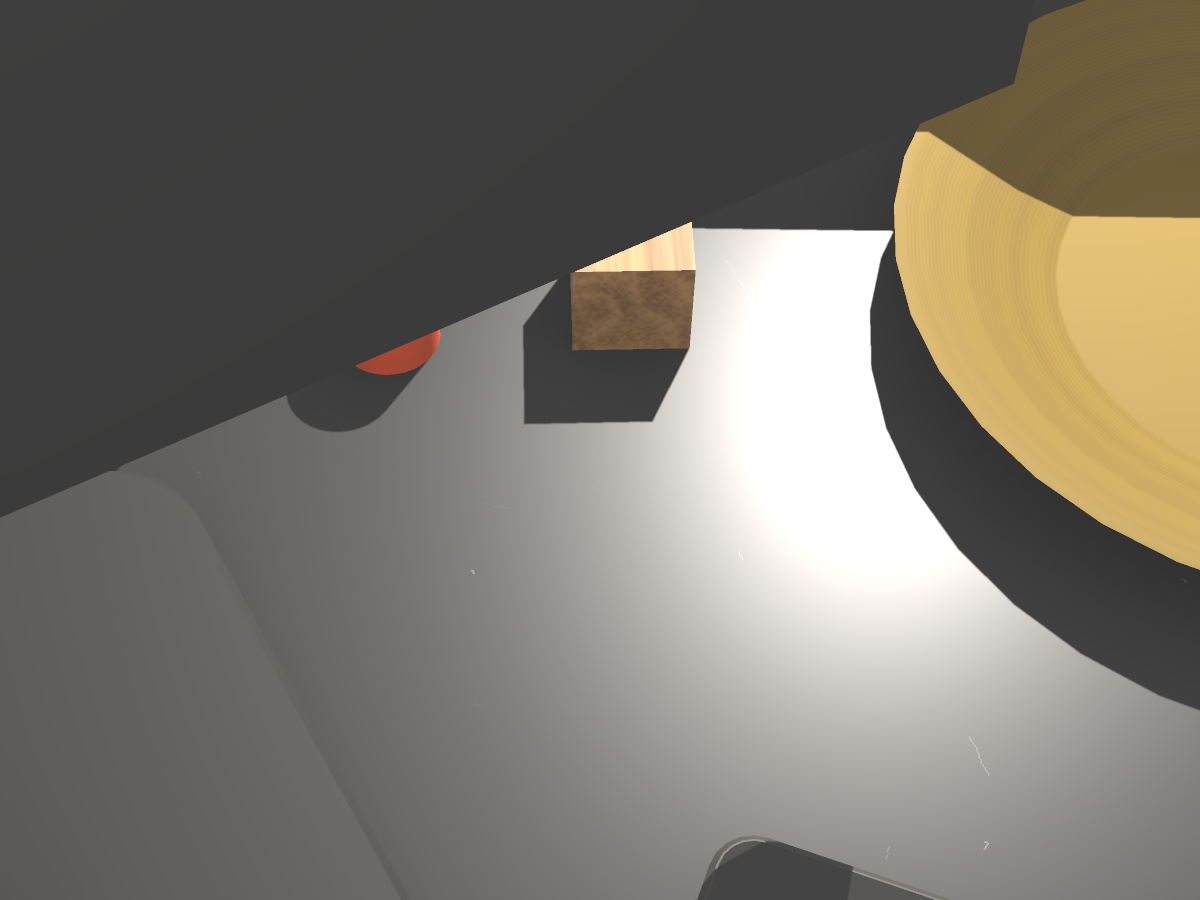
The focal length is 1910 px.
**Question:** Work out how far point (x=691, y=3) is from the camera's viewpoint.
**Answer:** 32.0 centimetres.

**Question:** Which is the more faraway one, point (x=623, y=140) or point (x=201, y=437)?
**Answer:** Point (x=201, y=437).

**Question:** Answer this for the image: point (x=321, y=842) closer to the camera than point (x=549, y=115)? Return a boolean.
**Answer:** False

**Question:** Measure the straight-line distance from point (x=333, y=297) to point (x=549, y=115).
**Answer:** 4.8 centimetres.

**Question:** Tell me how far into the scene point (x=275, y=351) sits, measured from the camera.
**Answer:** 32.9 centimetres.

**Question:** How far from the camera would you say point (x=333, y=297) is?
**Answer:** 32.6 centimetres.

